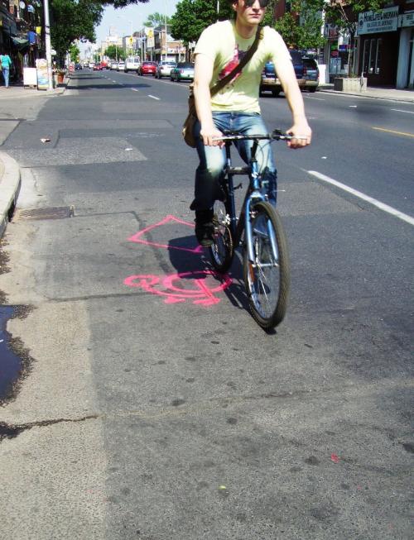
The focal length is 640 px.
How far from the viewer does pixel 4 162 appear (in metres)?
9.75

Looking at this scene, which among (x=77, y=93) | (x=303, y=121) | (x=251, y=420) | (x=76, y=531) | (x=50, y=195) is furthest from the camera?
(x=77, y=93)

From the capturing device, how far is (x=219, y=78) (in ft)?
13.7

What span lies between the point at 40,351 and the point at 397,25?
41.6m

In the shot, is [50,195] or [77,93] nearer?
[50,195]

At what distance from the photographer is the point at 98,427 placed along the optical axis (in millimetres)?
2916

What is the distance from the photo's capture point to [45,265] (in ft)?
17.8

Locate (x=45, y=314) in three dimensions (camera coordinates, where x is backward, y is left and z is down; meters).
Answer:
(-4.33, 1.09, 0.30)

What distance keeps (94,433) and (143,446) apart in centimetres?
25

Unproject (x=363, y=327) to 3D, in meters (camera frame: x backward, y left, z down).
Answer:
(-4.06, -0.99, 0.36)

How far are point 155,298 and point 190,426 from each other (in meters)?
1.78

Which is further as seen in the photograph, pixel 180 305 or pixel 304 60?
pixel 304 60

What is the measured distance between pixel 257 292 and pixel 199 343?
57 centimetres

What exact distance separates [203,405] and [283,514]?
0.87 meters

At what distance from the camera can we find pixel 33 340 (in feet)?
12.8

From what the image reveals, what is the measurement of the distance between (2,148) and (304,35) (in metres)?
38.8

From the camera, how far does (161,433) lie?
2.87m

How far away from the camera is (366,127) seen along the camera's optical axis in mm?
15203

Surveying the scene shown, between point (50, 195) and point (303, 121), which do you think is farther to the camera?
point (50, 195)

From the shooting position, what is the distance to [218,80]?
421cm

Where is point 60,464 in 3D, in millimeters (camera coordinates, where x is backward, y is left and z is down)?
(-2643, 601, 801)

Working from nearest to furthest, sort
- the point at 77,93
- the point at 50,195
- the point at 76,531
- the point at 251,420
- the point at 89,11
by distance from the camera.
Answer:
the point at 76,531, the point at 251,420, the point at 50,195, the point at 77,93, the point at 89,11

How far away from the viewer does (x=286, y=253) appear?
12.1ft
